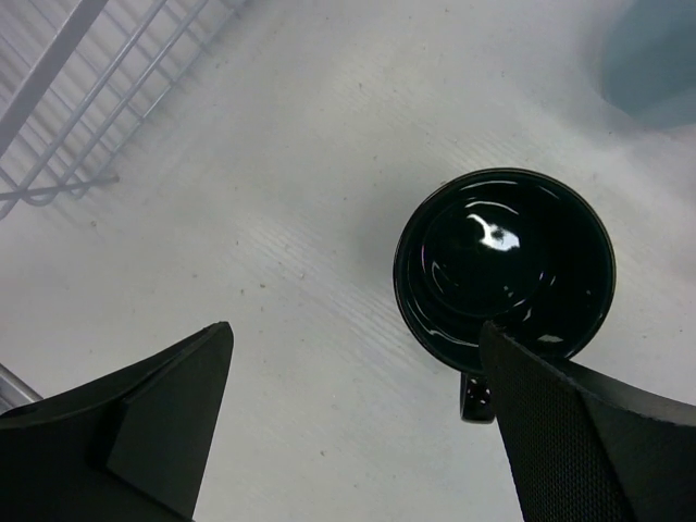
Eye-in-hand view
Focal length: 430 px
- fingers to the dish rack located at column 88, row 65 forward along the approach axis: 21 cm
- the dark cup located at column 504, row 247 left-right offset from the jaws: 9 cm right
- left/right shift for the dish rack: 18 cm left
- tool tip to the dark cup along axis: 8 cm
